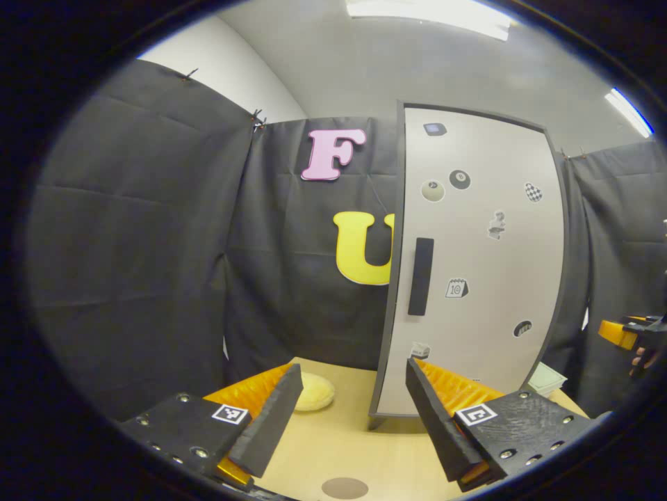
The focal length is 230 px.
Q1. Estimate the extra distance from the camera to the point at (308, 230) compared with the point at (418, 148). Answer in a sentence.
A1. The point at (308, 230) is farther from the camera than the point at (418, 148) by 551 mm.

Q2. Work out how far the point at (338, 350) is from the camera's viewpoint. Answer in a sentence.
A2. The point at (338, 350) has a depth from the camera of 842 mm.

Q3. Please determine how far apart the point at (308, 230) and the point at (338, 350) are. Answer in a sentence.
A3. Taking depth into account, the point at (308, 230) and the point at (338, 350) are 586 mm apart.

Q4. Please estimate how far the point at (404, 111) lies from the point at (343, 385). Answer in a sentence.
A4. In the real scene, the point at (404, 111) and the point at (343, 385) are separated by 992 mm, point to point.

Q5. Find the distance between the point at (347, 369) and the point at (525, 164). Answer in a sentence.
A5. The distance separating the point at (347, 369) and the point at (525, 164) is roughly 1008 mm.

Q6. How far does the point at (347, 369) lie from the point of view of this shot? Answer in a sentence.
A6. The distance between the lens and the point at (347, 369) is 812 mm.

